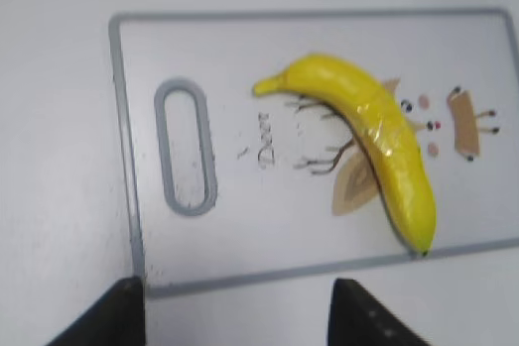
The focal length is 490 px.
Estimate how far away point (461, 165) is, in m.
0.401
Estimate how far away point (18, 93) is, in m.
0.352
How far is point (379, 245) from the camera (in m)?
0.383
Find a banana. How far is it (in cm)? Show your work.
Pixel: (328, 78)
Edge pixels: (292, 64), (435, 204)
Size in the image = sqrt((435 - 292)**2 + (204 - 64)**2) = 200 px
Physical size ~ 14.8 cm
Distance from the camera = focal length * physical size / size in the image = 490 * 14.8 / 200 = 36.3 cm
